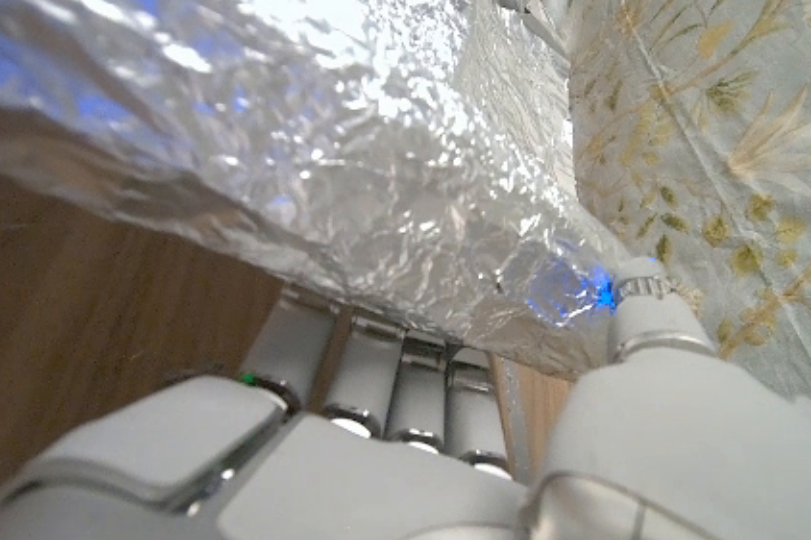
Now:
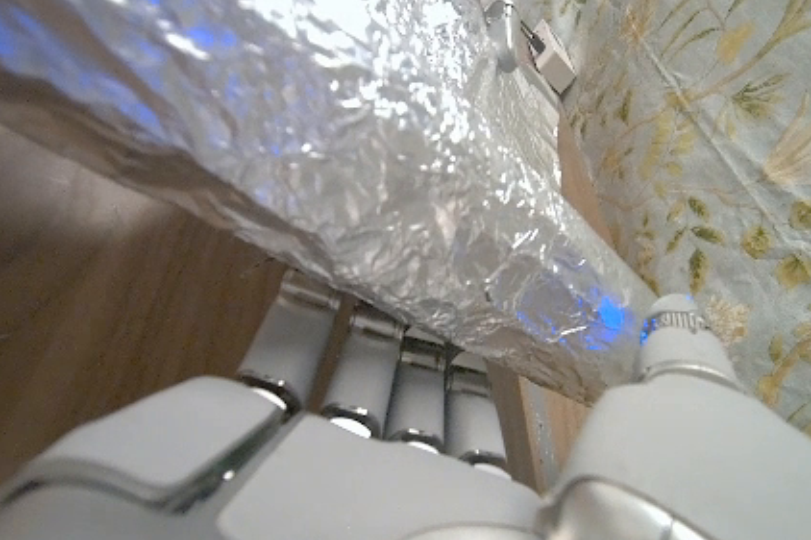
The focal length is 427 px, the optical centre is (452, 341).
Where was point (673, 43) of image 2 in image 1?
[661, 37]
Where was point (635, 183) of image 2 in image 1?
[615, 170]
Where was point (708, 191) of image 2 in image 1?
[678, 181]
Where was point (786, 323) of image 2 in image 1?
[735, 308]
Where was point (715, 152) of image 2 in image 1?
[687, 144]
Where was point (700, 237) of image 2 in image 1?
[667, 224]
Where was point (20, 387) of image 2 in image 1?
[25, 275]
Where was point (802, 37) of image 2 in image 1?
[773, 40]
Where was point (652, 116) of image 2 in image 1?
[636, 106]
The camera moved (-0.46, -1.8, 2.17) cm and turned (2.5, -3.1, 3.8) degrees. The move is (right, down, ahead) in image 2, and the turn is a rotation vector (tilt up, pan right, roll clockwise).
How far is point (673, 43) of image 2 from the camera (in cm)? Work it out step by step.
In image 1: (661, 37)
Lens distortion: small, but non-square pixels can throw off triangulation
Depth ~ 58.7 cm
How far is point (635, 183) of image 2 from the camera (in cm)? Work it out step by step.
In image 1: (615, 170)
Lens distortion: small, but non-square pixels can throw off triangulation
Depth ~ 60.6 cm
